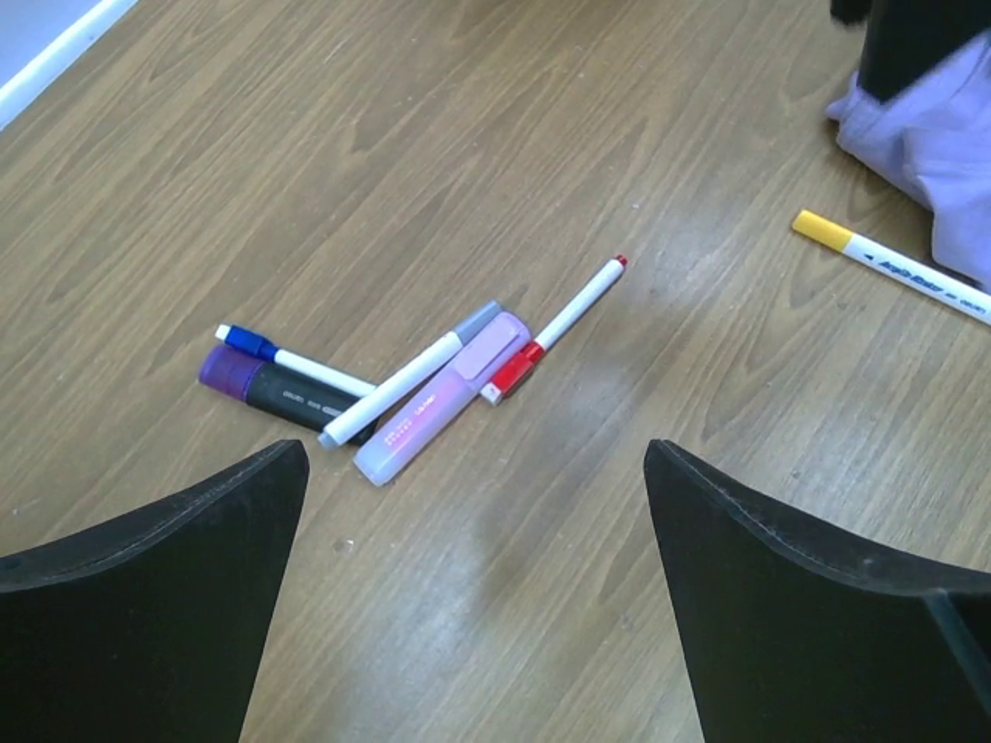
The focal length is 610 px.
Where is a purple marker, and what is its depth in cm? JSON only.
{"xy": [400, 440], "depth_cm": 32.3}
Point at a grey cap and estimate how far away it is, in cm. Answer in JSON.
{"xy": [480, 318], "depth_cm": 34.0}
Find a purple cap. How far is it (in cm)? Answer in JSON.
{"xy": [228, 370], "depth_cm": 34.3}
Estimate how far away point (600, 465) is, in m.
0.321
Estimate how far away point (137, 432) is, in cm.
35.6
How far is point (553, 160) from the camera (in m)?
0.377
